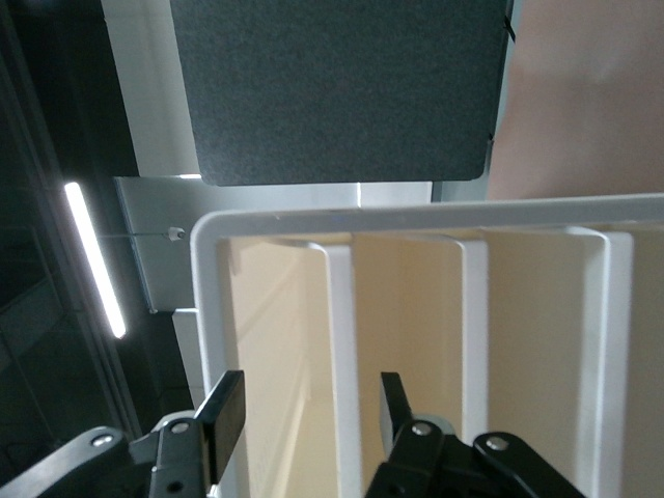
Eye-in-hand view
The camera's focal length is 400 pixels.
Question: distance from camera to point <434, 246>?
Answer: About 22 cm from the camera.

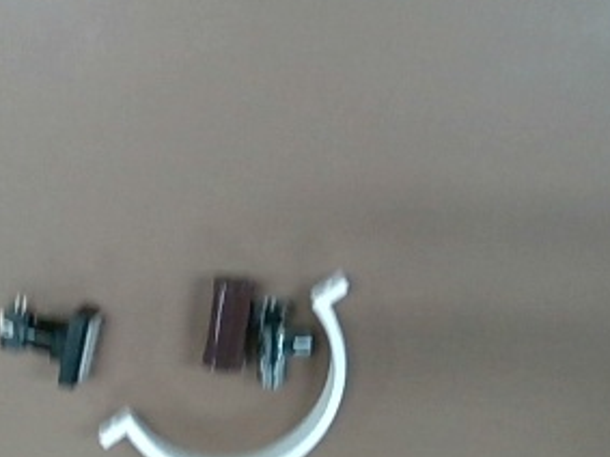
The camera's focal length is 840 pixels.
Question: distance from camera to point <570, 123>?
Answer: About 58 cm from the camera.

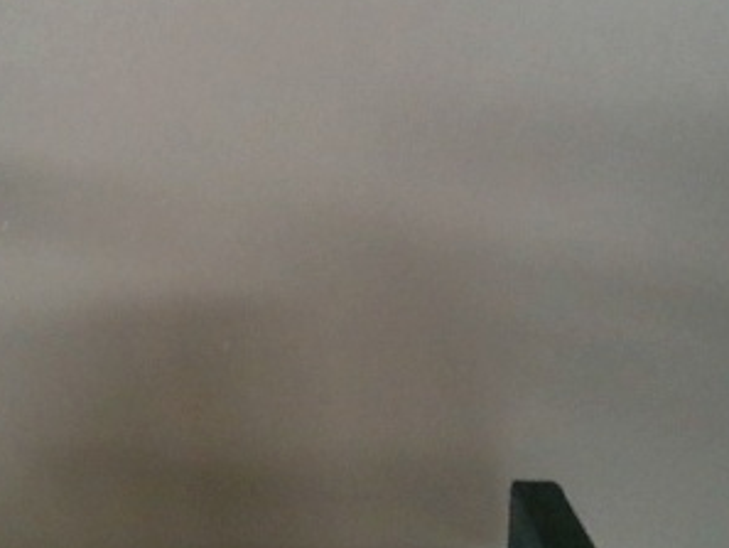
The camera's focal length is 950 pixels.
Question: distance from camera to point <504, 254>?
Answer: About 38 cm from the camera.

